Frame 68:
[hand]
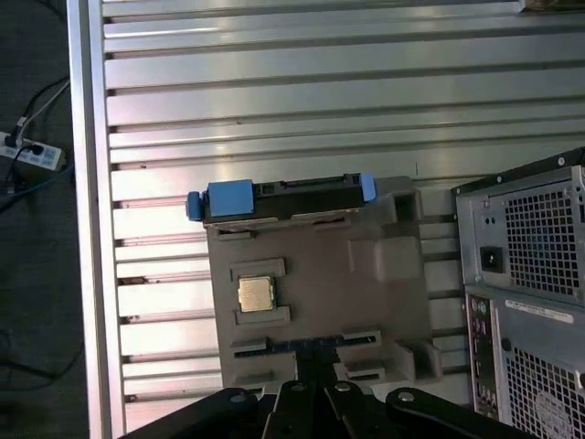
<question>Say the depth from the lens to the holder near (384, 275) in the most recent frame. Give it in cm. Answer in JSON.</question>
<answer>{"estimate_cm": 23.4}</answer>
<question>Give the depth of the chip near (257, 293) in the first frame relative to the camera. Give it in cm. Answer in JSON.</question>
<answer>{"estimate_cm": 35.4}</answer>
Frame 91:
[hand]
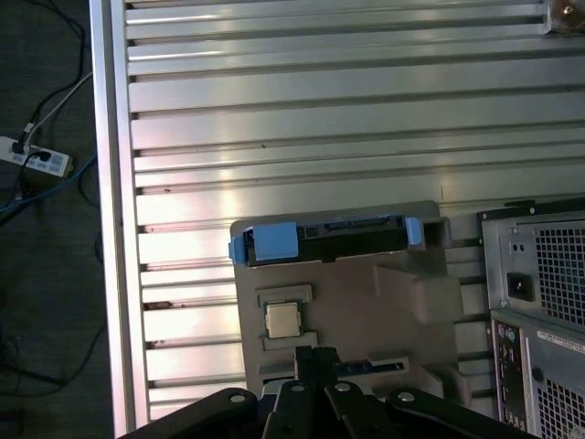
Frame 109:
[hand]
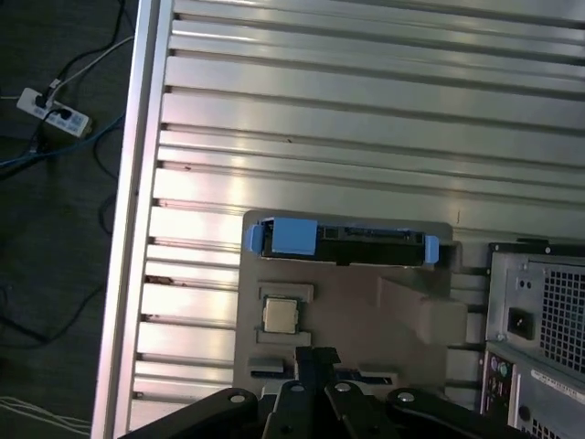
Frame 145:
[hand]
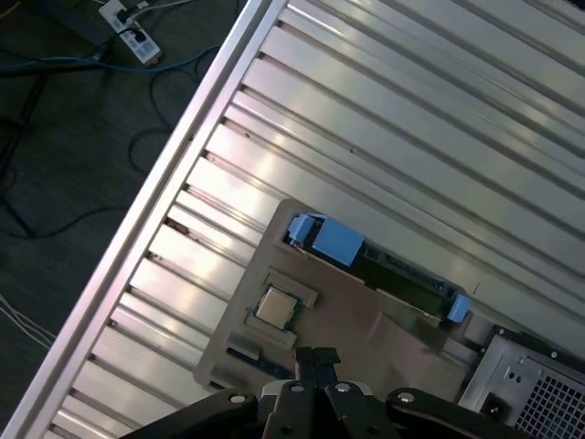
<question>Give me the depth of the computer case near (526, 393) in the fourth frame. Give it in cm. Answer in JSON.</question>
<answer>{"estimate_cm": 31.7}</answer>
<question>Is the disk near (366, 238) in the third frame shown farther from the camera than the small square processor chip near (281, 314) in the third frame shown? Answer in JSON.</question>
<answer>{"estimate": false}</answer>
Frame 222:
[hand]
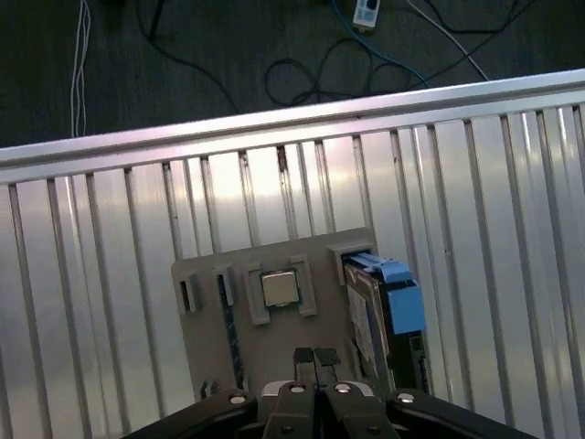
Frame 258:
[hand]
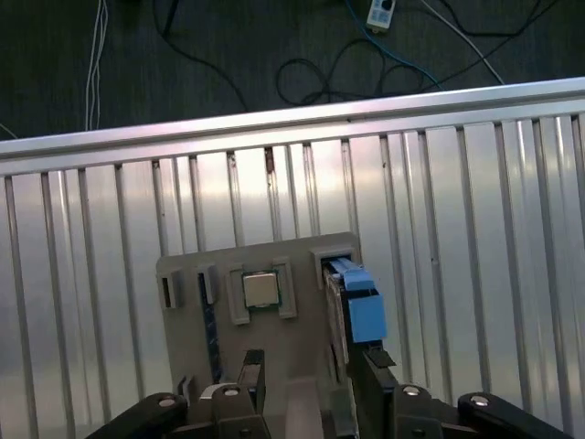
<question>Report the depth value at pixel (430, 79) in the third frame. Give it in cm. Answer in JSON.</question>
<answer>{"estimate_cm": 38.6}</answer>
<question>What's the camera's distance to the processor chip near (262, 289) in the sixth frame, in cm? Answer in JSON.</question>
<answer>{"estimate_cm": 35.5}</answer>
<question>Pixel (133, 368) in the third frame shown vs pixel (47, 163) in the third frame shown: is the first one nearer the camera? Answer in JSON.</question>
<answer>{"estimate": true}</answer>
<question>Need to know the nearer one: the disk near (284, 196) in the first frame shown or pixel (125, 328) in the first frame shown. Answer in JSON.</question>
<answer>{"estimate": "disk near (284, 196) in the first frame shown"}</answer>
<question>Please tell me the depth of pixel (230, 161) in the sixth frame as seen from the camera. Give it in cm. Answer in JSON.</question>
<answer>{"estimate_cm": 38.6}</answer>
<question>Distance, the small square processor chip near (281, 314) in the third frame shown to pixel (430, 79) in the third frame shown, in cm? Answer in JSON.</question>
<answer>{"estimate_cm": 29.3}</answer>
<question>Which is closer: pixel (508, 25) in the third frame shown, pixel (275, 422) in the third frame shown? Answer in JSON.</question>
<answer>{"estimate": "pixel (275, 422) in the third frame shown"}</answer>
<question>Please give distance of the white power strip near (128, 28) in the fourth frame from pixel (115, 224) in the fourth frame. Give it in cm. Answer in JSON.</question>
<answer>{"estimate_cm": 64.3}</answer>
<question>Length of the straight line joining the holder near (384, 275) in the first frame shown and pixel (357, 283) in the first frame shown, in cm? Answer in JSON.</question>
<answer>{"estimate_cm": 13.9}</answer>
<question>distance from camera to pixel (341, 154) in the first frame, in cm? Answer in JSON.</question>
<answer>{"estimate_cm": 38.5}</answer>
